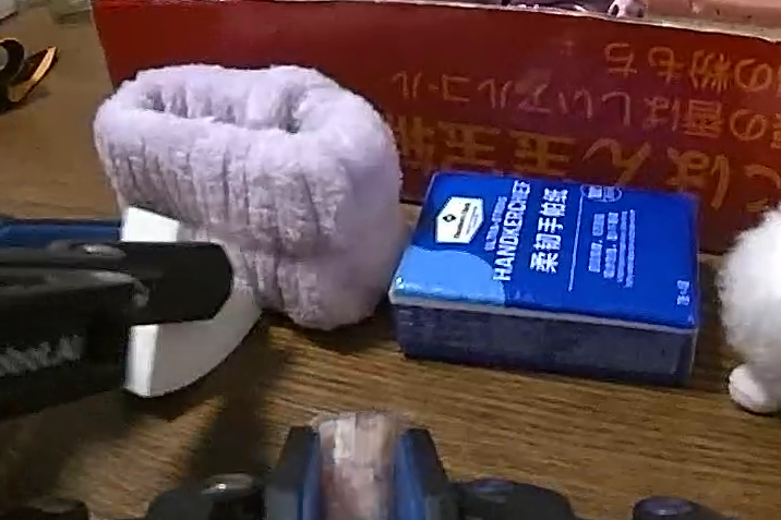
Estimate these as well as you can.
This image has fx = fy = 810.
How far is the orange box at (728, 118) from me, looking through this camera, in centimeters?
20cm
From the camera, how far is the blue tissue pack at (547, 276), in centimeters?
19cm
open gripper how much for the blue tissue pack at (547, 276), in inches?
3in
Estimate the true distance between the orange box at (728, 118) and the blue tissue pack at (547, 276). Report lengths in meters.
0.07m
